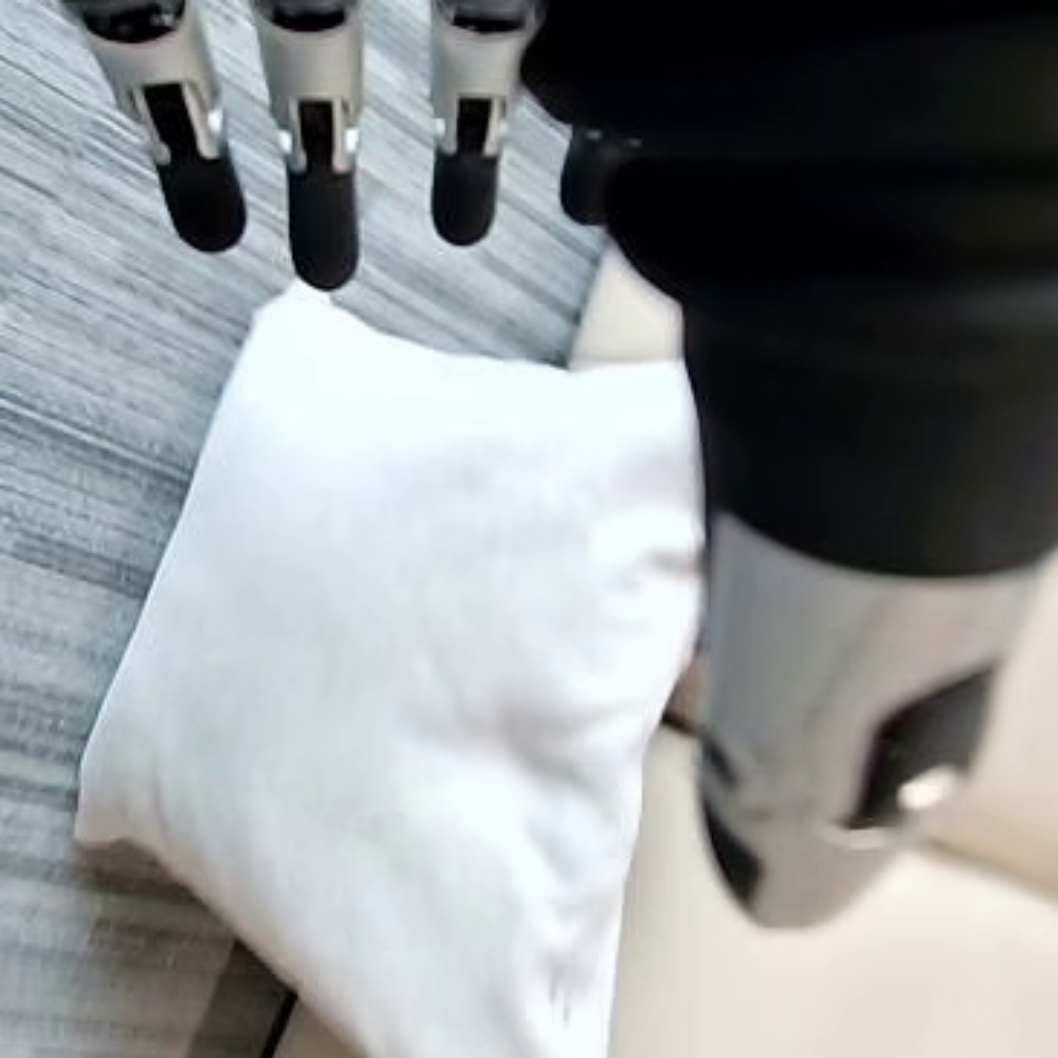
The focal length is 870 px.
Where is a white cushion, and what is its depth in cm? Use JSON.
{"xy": [403, 672], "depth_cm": 41.2}
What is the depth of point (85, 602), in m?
0.588
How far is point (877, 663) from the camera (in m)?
0.065
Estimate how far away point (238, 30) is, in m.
0.613
